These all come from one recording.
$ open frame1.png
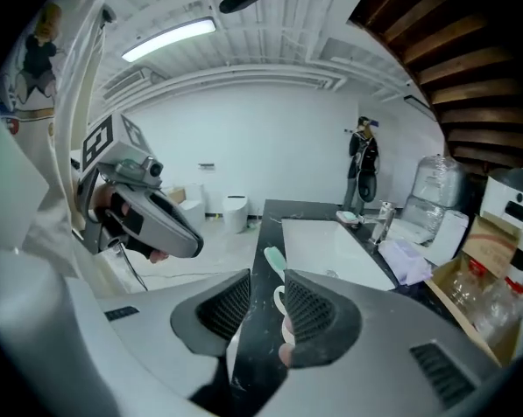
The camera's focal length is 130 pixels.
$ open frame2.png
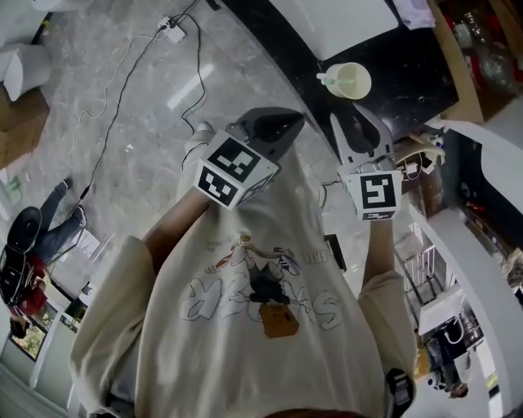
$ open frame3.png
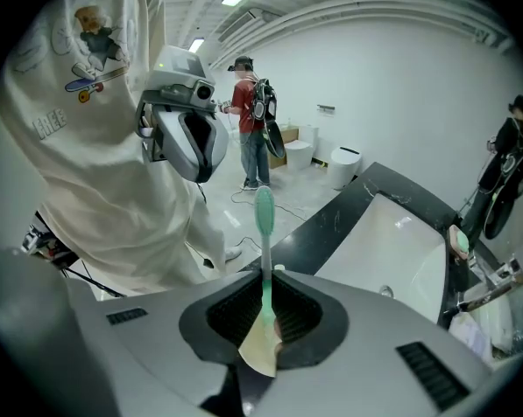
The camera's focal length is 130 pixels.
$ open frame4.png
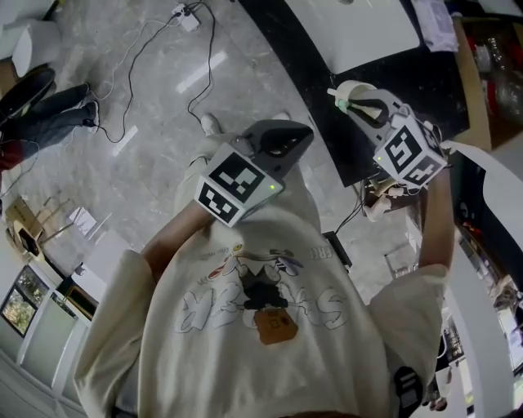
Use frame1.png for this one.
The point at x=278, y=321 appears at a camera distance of 0.20 m.
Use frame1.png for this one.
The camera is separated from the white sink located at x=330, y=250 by 0.42 m.
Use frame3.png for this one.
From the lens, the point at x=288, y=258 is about 0.24 m away.
